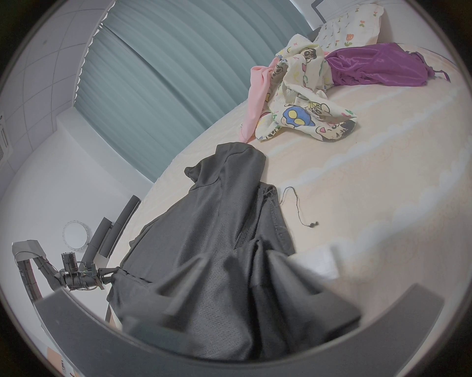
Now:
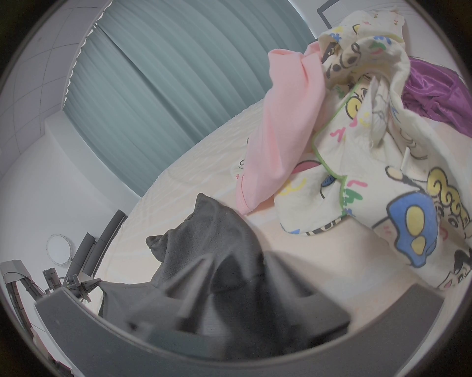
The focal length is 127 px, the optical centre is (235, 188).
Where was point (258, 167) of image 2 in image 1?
[247, 118]
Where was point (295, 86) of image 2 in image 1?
[257, 85]
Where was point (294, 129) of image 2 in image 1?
[256, 100]
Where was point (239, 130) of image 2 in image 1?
[243, 113]
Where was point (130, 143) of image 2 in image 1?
[144, 132]
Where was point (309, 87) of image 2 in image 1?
[262, 85]
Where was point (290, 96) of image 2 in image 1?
[255, 89]
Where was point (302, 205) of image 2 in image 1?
[263, 128]
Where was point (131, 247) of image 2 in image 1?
[161, 199]
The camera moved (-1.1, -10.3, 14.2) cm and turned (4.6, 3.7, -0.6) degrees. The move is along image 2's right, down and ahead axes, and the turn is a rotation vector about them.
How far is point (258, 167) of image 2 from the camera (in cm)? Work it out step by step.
Match in image 1: (247, 118)
Lens distortion: too large to triangulate
Estimated depth ≈ 10.5 cm
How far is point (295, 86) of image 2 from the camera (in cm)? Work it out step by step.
Match in image 1: (257, 85)
Lens distortion: too large to triangulate
Estimated depth ≈ 6.6 cm
